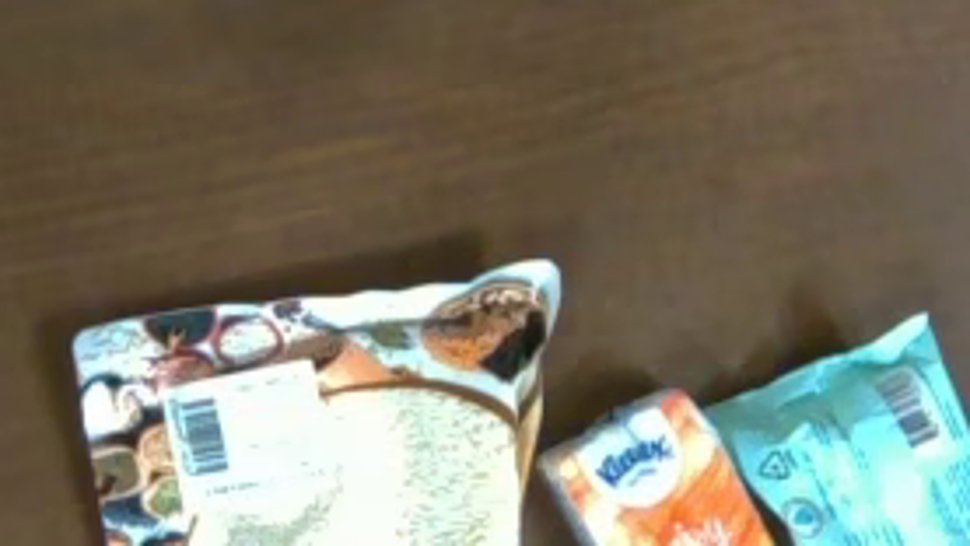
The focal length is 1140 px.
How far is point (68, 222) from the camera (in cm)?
37.5
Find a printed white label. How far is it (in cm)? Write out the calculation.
Location: (246, 418)
Opposite edges: (172, 453), (323, 422)
Size in the image = sqrt((323 - 172)**2 + (453 - 422)**2) = 154 px
Real size ~ 4.8 cm
Depth = focal length * real size / size in the image = 1140 * 4.8 / 154 = 35.5 cm
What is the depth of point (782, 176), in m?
0.402
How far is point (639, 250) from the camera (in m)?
0.392
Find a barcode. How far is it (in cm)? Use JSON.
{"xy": [898, 386], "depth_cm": 36.2}
